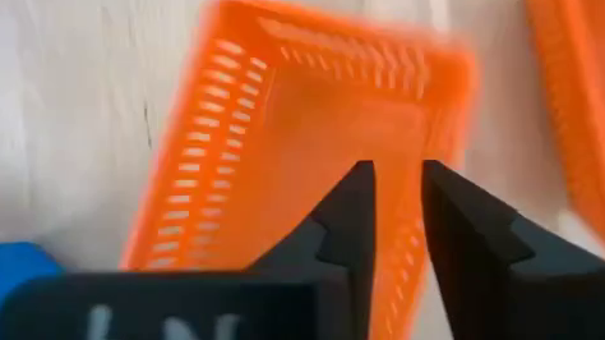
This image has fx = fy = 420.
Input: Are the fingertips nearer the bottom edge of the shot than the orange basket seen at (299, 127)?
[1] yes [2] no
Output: 1
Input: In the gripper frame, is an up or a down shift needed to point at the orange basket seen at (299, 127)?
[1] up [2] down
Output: 2
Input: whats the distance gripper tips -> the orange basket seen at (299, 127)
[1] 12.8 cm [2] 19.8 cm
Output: 1
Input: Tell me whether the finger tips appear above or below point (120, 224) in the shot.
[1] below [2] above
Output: 2
